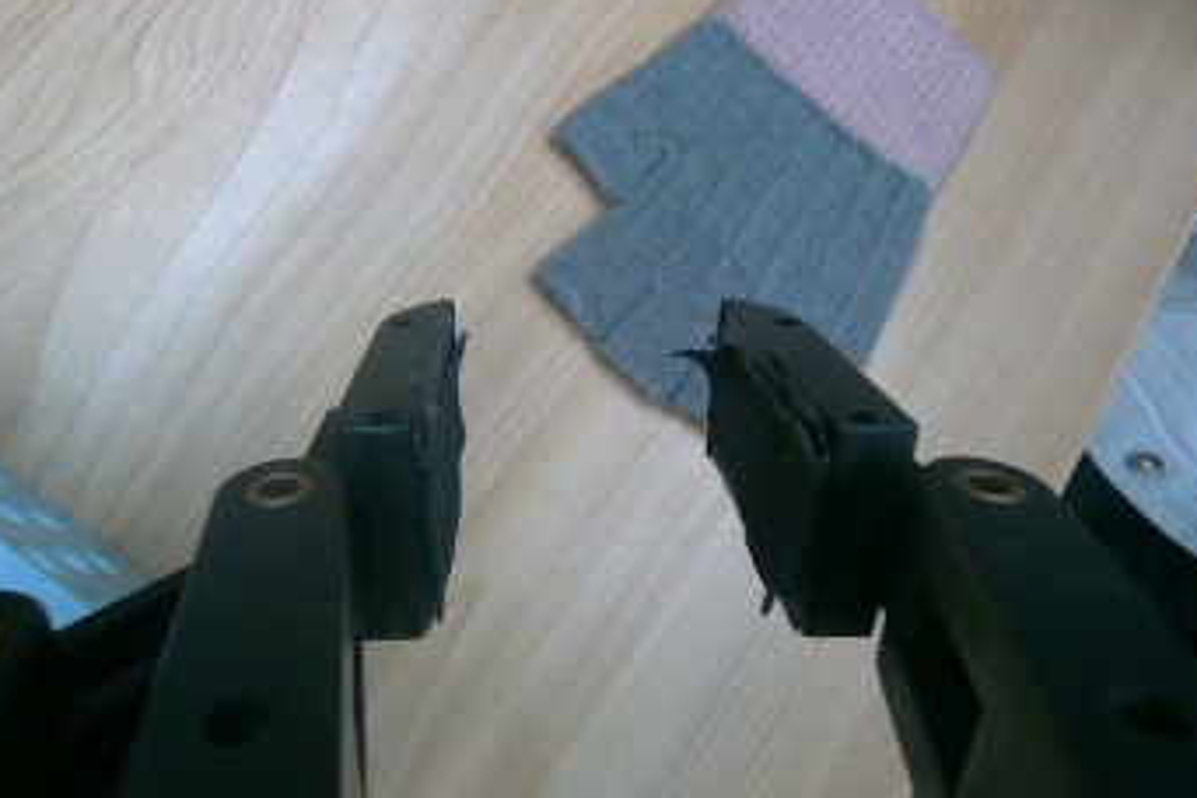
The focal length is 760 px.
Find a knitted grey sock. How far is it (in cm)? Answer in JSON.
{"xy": [729, 141], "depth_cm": 21.6}
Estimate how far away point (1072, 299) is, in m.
0.240
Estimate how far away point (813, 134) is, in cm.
22.0
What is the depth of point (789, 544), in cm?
8.4
